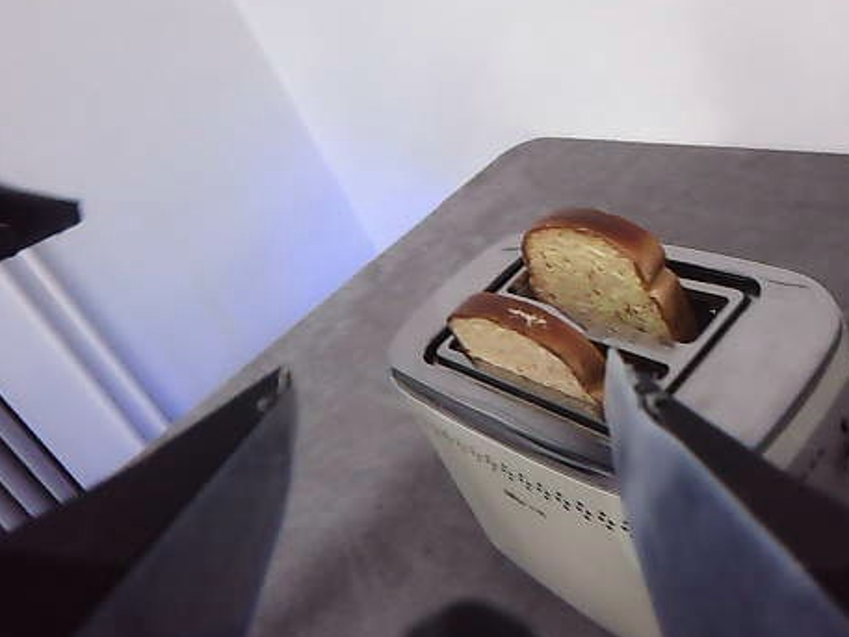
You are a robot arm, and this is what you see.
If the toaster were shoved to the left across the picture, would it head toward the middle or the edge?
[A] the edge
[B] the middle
B
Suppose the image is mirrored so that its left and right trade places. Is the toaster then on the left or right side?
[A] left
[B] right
A
